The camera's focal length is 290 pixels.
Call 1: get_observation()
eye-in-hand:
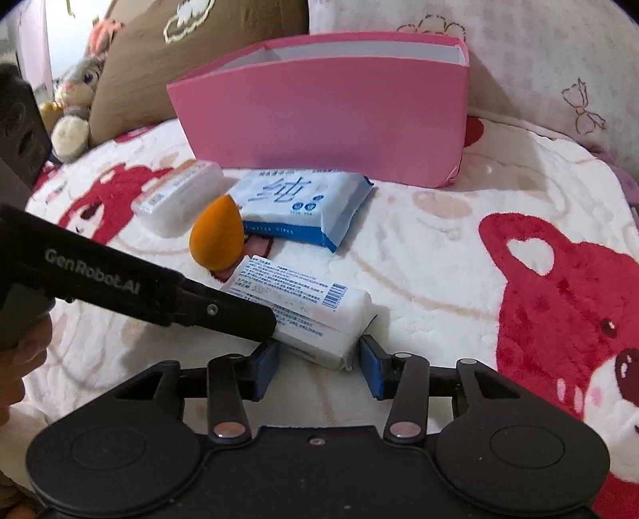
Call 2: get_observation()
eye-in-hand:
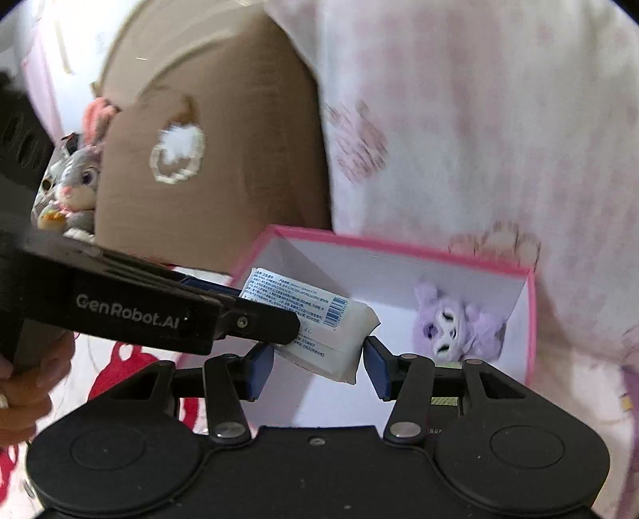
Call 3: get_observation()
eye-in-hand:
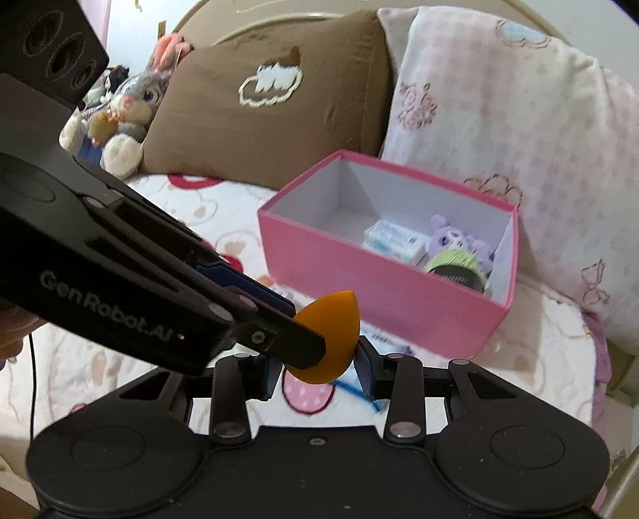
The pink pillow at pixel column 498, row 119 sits 32.5 cm from the camera.
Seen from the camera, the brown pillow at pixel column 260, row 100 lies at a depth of 45.6 cm.
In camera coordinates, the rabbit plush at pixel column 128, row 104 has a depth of 59.5 cm.
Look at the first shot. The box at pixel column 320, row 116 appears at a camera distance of 21.4 cm.
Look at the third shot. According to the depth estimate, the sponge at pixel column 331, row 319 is 11.8 cm from the camera.
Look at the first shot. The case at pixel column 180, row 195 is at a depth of 25.1 cm.
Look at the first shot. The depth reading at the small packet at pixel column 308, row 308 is 12.9 cm.
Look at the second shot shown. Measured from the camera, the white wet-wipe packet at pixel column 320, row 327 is 12.3 cm away.
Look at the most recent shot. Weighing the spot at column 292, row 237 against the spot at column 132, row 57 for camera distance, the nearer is the spot at column 292, row 237.
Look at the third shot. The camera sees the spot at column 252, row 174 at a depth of 53.5 cm.
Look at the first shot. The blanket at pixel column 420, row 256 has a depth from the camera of 18.1 cm.
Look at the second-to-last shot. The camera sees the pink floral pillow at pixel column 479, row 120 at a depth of 19.8 cm.
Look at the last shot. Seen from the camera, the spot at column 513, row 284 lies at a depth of 24.8 cm.
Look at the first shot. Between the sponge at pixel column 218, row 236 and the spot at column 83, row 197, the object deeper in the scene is the spot at column 83, row 197.
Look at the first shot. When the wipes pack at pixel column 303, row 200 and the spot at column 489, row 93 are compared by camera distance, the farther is the spot at column 489, row 93.
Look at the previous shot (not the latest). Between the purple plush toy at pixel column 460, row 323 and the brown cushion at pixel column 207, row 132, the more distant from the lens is the brown cushion.
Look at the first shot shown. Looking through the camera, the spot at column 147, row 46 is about 40.7 cm away.
